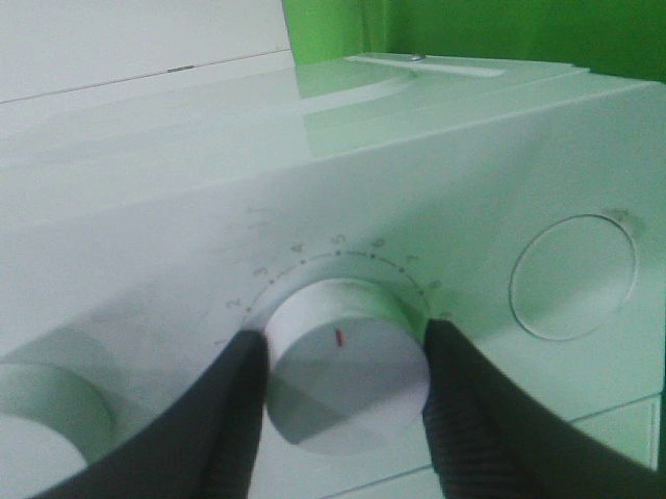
[request] fingers to the smooth round white knob at 342,391 how far
[reply] 1.1 cm
